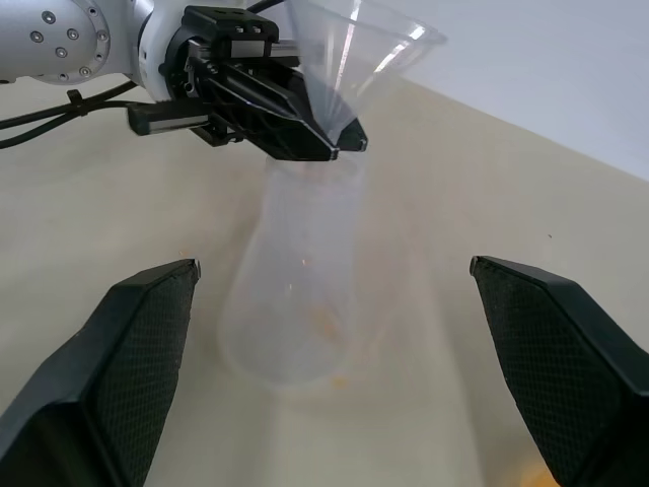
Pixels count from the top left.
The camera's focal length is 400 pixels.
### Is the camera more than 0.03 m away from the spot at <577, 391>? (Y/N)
Y

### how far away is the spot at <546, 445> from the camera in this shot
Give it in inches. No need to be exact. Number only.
3

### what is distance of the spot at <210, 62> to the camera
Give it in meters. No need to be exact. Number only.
0.17

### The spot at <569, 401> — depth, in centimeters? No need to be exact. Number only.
6

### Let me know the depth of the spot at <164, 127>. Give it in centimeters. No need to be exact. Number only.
17

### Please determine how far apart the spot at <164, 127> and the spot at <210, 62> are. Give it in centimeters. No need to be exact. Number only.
3

